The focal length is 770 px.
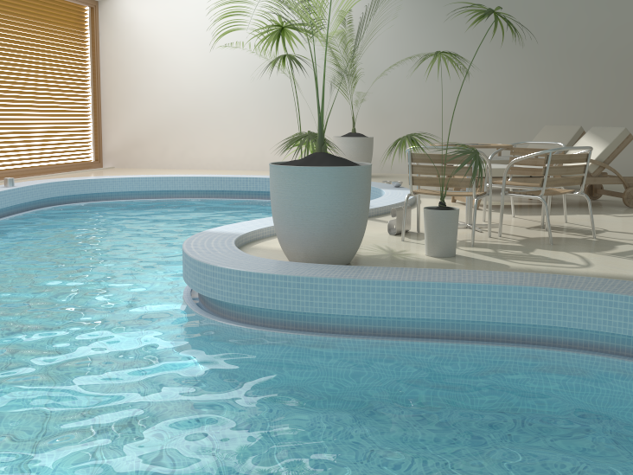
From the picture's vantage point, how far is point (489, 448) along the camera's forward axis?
281 centimetres

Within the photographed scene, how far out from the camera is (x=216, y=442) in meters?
2.87

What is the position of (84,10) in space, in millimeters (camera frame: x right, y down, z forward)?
(-4203, -4104, 13853)

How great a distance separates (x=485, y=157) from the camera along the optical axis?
18.9ft

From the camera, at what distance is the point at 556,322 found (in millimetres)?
3943

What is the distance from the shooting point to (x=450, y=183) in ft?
19.0

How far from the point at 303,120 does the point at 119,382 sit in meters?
10.2

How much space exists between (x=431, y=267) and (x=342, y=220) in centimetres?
67

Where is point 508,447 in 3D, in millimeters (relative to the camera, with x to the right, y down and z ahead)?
(704, 767, 2818)

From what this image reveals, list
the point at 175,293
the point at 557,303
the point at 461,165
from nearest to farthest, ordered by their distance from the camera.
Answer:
the point at 557,303 < the point at 461,165 < the point at 175,293

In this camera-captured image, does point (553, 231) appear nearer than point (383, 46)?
Yes

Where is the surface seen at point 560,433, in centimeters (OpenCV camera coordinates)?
(94, 75, 295)

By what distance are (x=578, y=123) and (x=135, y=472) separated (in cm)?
1119

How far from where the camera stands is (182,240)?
7.54 m

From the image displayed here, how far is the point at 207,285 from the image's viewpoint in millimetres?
4587

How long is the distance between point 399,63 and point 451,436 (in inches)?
369

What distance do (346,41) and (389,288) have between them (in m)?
8.91

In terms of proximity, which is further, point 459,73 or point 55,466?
point 459,73

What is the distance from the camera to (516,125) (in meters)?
12.6

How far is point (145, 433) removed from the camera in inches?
116

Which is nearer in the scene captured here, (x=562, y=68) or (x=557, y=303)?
(x=557, y=303)

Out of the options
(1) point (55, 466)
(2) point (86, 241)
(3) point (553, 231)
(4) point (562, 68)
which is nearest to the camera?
(1) point (55, 466)

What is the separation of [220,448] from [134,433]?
0.37 m
